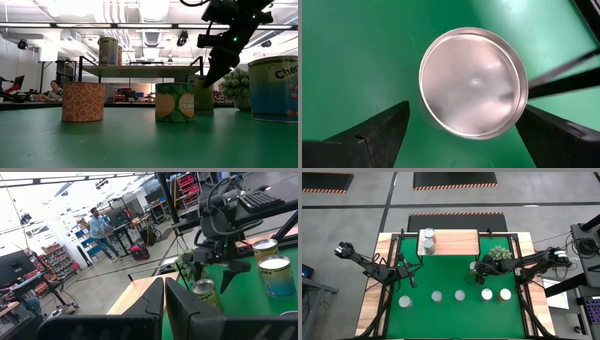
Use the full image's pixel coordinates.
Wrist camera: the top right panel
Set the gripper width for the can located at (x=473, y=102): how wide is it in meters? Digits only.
0.063

